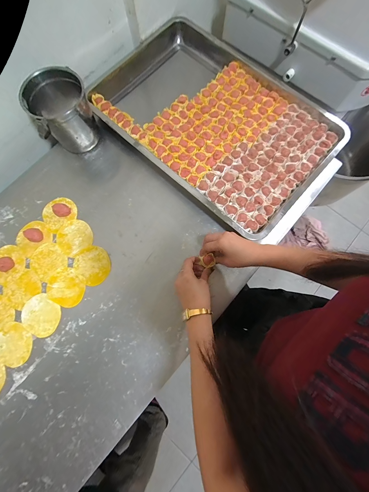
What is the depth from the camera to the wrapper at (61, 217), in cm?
53.5
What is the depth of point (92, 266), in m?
0.511
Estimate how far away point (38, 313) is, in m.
0.487
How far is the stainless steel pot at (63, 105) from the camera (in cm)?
53.1
